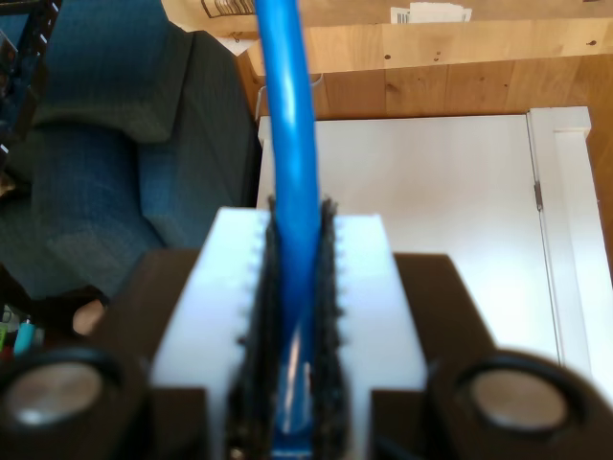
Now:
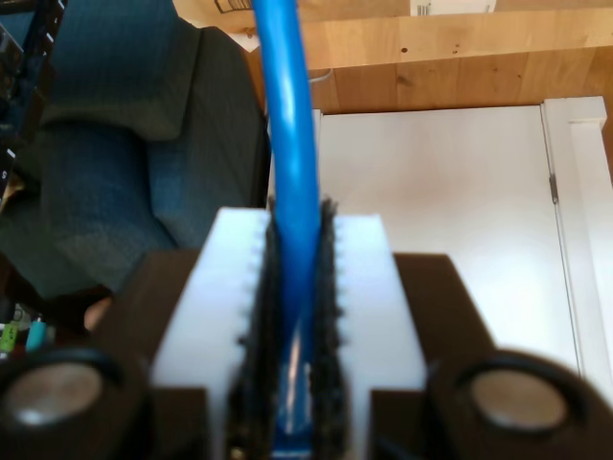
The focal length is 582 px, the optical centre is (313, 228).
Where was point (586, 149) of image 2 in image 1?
[571, 158]
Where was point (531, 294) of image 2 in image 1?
[515, 299]
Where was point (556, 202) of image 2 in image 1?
[540, 209]
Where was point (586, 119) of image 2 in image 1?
[571, 128]
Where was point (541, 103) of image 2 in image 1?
[527, 113]
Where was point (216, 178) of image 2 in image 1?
[206, 181]
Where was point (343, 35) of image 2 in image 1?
[328, 42]
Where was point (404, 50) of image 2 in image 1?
[387, 57]
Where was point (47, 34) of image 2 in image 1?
[41, 35]
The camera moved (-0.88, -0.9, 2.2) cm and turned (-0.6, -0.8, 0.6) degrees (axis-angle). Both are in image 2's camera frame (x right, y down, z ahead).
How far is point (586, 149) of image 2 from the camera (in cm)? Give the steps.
Match in image 1: (571, 158)
Lens distortion: small
Without the rotation = (571, 158) rotated by (0.6, 0.8, -0.6) degrees = (580, 149)
Parallax in x = 580 - 586 = -6 px, too small to triangulate
Estimated depth ≈ 196.1 cm
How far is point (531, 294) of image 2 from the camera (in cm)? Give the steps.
Match in image 1: (515, 299)
Lens distortion: small
Without the rotation = (515, 299) rotated by (0.6, 0.8, -0.6) degrees = (525, 291)
Parallax in x = 525 - 531 = -6 px, too small to triangulate
Estimated depth ≈ 177.2 cm
